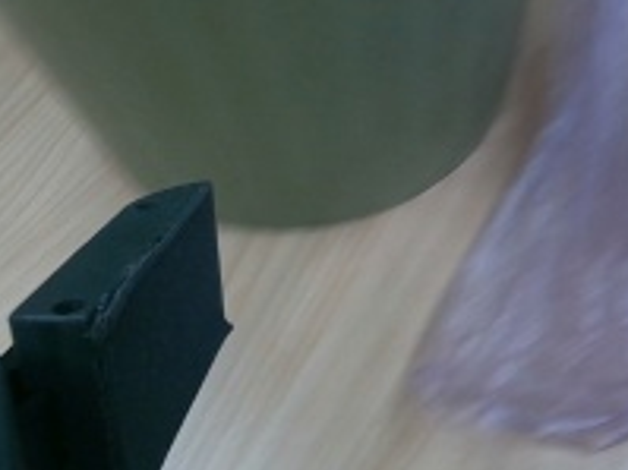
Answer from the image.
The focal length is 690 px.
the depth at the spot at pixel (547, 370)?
~0.192 metres

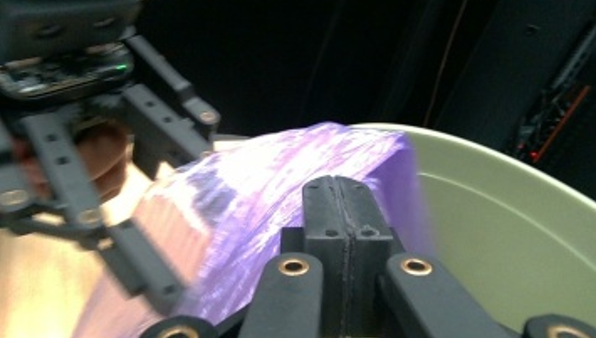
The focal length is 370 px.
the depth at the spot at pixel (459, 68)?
~1.534 metres

